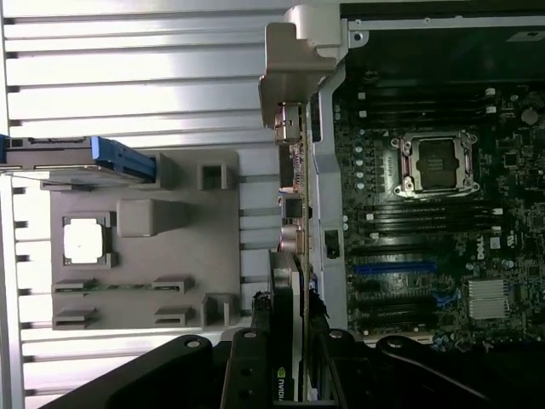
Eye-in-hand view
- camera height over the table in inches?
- 15.8 in
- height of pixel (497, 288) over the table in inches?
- 0.8 in
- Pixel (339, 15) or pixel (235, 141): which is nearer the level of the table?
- pixel (235, 141)
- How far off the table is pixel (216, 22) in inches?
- 0.0 in
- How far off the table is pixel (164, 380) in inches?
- 12.3 in
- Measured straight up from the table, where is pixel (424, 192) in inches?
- 0.7 in
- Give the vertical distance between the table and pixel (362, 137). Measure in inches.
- 0.7 in
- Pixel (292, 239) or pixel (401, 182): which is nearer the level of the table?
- pixel (401, 182)
